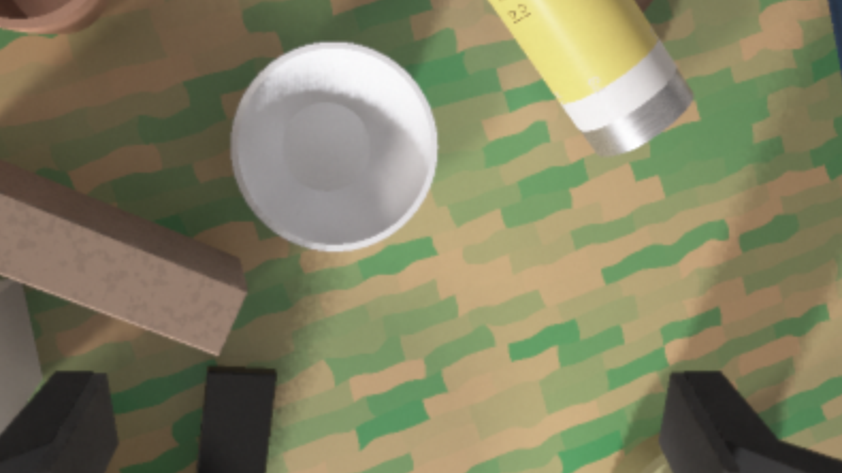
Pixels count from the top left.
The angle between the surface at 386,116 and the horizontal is 49°.
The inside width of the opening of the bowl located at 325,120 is 7.8cm.
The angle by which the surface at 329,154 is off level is 0°.
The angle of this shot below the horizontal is 73°.
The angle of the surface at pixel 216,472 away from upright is 90°.
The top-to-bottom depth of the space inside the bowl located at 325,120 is 2.9cm.
